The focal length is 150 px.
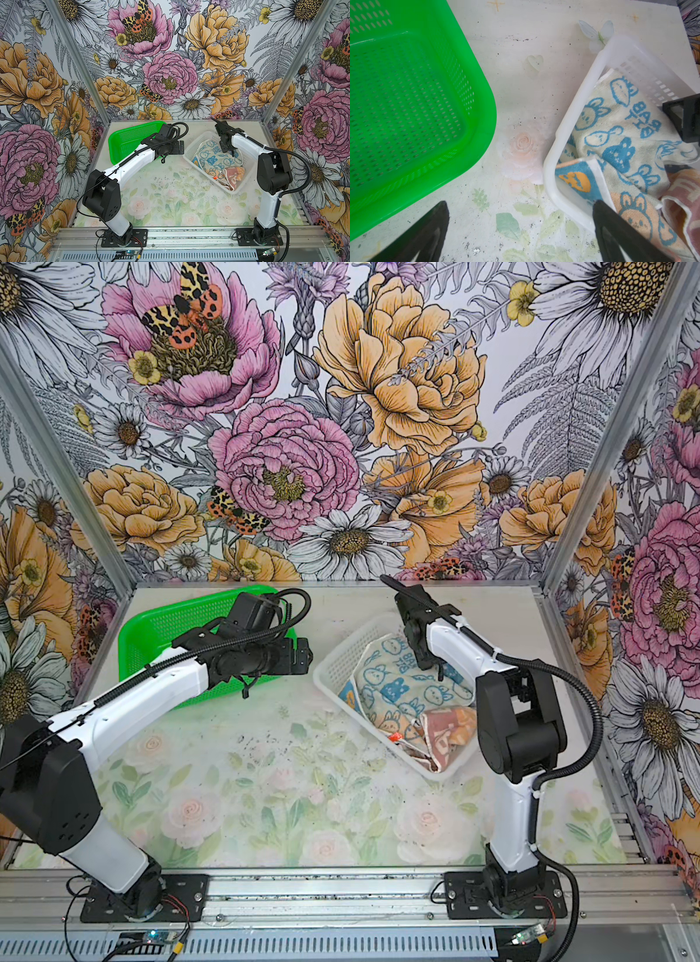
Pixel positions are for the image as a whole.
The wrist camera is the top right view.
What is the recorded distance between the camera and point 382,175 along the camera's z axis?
8.07 inches

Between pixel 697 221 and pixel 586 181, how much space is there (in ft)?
0.568

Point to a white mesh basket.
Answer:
(574, 108)

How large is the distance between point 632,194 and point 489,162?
0.228 m

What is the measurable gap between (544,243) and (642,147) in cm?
22.0

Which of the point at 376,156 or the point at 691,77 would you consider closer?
the point at 376,156

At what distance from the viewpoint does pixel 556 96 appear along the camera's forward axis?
300 millimetres

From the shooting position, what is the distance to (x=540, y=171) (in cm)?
27.1

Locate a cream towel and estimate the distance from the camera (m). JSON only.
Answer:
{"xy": [621, 127], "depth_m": 0.235}

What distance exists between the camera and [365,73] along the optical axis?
21.2 centimetres

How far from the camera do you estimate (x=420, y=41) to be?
0.784ft

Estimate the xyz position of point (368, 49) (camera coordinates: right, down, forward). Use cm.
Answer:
(-23.9, -11.7, 21.6)

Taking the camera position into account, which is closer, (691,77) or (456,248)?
(456,248)

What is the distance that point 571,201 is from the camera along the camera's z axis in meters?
0.177

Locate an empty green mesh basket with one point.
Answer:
(396, 101)

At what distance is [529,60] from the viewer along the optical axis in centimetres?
29.3

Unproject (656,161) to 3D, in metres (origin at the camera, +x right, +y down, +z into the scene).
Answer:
(0.217, 0.046, 0.249)

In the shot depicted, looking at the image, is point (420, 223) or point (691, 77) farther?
point (691, 77)

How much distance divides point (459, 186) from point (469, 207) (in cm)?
3.5

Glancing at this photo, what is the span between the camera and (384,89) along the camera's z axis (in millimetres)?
217
